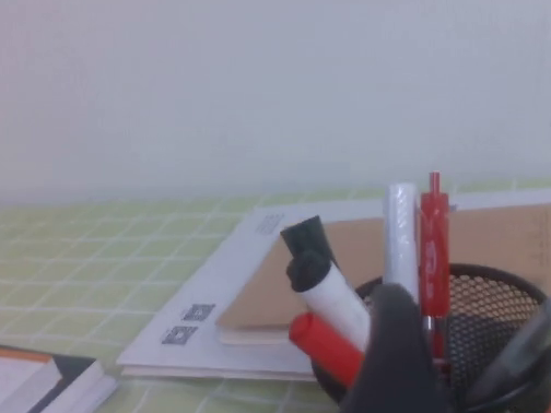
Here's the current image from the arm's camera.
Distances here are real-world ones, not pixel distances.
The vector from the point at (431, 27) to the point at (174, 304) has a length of 0.303 m.
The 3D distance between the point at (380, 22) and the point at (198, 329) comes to 0.299 m.
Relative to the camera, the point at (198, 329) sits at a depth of 0.440 m.
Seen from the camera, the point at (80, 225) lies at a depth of 0.755 m.
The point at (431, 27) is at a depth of 0.541 m.
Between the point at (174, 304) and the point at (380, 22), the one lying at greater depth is the point at (380, 22).
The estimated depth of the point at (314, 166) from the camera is 0.654 m.
